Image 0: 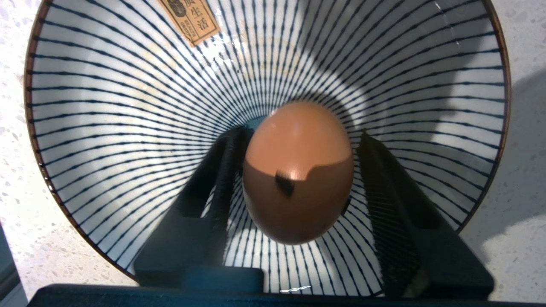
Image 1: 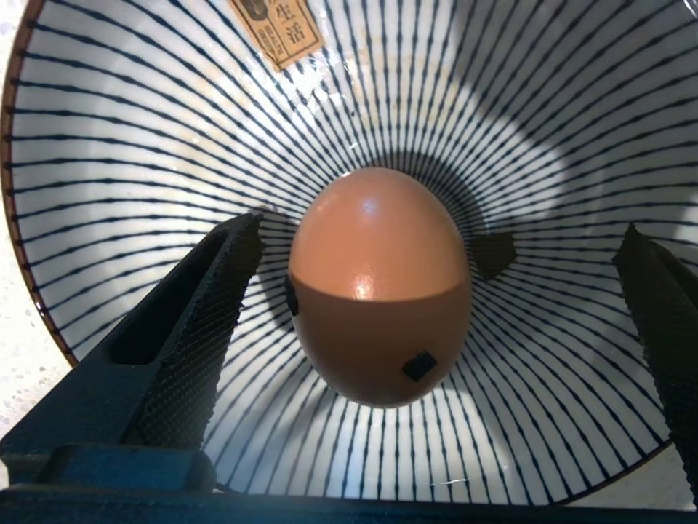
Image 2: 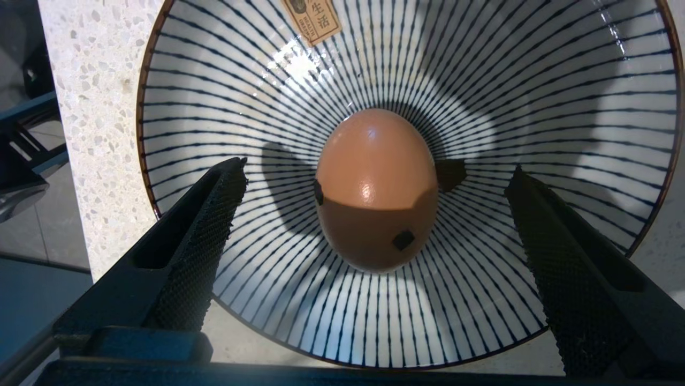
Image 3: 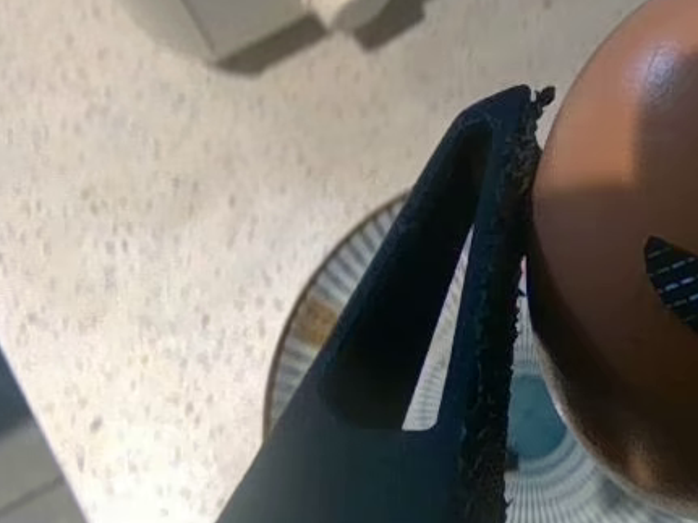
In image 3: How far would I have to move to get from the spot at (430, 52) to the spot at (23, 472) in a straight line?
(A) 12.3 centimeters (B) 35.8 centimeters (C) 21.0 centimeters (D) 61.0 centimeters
C
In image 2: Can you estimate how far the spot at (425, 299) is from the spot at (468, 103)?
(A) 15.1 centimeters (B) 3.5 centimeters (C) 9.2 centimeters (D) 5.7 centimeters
C
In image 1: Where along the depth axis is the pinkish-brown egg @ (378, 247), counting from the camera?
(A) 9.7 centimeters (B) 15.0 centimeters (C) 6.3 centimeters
A
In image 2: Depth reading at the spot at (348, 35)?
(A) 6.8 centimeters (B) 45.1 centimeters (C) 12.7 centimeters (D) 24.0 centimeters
C
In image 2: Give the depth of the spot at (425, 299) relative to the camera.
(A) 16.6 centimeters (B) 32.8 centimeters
A
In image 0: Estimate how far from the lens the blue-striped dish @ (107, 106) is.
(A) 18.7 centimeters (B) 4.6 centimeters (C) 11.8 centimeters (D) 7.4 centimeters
C
